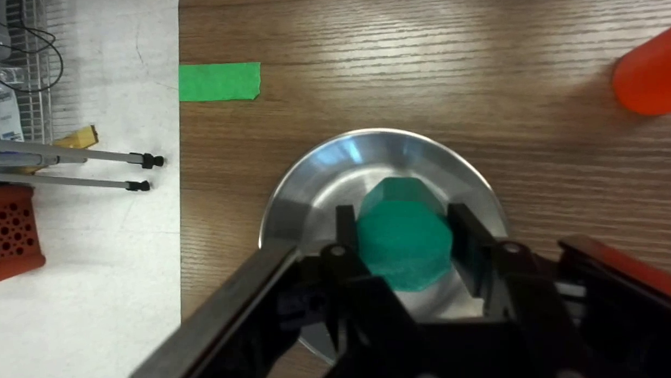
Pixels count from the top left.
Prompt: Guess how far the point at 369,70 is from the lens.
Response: Roughly 0.244 metres.

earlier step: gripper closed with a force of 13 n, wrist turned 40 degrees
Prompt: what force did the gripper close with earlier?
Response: 13 n

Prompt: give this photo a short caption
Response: gripper holding a green object over a shiny dish

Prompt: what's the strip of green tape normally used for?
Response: it's used for sticking things down or marking a spot.

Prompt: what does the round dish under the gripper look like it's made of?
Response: shiny metal

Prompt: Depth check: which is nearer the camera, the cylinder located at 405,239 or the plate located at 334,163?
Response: The cylinder is closest.

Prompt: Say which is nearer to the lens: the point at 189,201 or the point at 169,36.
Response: It looks like the point at 189,201 is nearer.

